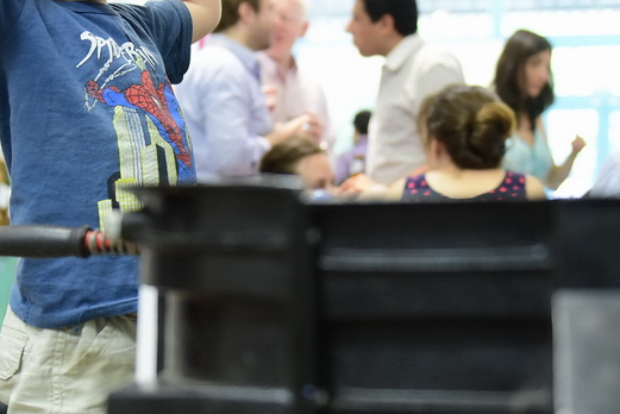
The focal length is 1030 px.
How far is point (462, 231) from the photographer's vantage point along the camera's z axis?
0.55 meters

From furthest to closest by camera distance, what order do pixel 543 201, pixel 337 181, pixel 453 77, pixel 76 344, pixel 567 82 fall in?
pixel 567 82 → pixel 337 181 → pixel 453 77 → pixel 76 344 → pixel 543 201

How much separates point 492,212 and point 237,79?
2.50 metres

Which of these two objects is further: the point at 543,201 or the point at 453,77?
the point at 453,77

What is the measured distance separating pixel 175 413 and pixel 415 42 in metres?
2.82

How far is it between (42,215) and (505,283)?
72 centimetres

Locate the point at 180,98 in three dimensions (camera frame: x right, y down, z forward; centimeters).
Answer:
(-38, -32, 303)

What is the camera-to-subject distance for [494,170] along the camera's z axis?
2564mm

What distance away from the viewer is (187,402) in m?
0.59

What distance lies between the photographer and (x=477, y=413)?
21.4 inches

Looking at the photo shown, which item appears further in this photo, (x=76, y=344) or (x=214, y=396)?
(x=76, y=344)

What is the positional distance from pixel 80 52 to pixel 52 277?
0.84ft

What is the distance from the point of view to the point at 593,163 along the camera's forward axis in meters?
9.29

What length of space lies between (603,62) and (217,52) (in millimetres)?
6988

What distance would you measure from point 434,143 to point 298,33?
1.72 m

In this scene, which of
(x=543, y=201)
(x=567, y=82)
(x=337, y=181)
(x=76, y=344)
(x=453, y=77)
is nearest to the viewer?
(x=543, y=201)

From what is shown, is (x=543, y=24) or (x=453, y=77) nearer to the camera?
(x=453, y=77)

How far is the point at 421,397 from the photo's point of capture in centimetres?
55

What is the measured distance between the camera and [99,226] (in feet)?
3.73

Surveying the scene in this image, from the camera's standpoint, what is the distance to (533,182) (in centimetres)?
268

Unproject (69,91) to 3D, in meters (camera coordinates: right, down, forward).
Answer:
(-0.27, -0.13, 1.16)

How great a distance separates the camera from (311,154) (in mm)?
3239

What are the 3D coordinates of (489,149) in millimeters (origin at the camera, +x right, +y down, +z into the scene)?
(445, -143, 2529)
